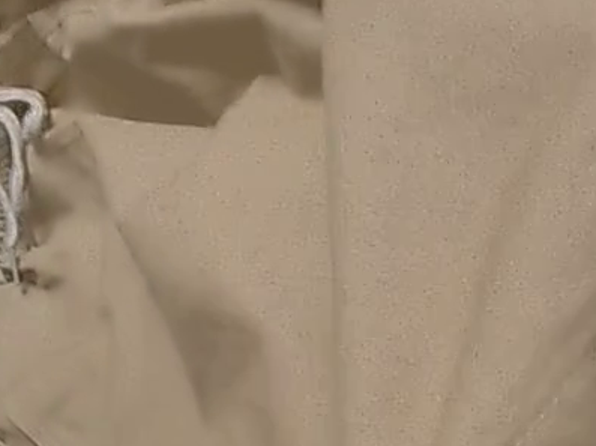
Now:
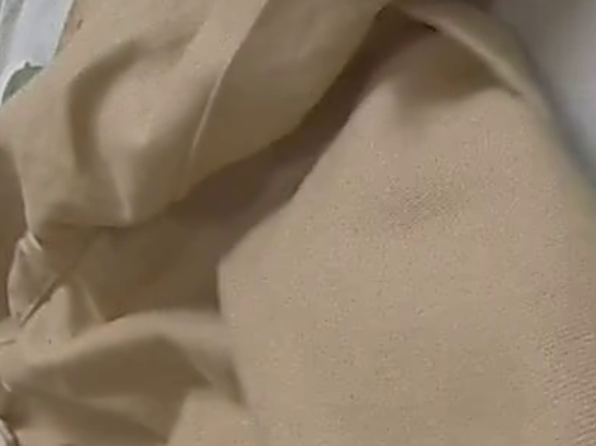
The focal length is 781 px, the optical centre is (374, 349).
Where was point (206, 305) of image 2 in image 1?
[306, 0]
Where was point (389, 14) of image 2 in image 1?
out of view
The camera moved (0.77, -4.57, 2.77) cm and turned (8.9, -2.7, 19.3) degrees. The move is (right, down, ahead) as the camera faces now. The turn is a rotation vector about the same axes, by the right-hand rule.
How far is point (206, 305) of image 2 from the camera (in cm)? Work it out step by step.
In image 1: (306, 0)
Lens distortion: too large to triangulate
Depth by eye ≈ 20.8 cm
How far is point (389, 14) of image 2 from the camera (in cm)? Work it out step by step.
In image 1: out of view, so can't triangulate
Depth by eye ≈ 14.0 cm
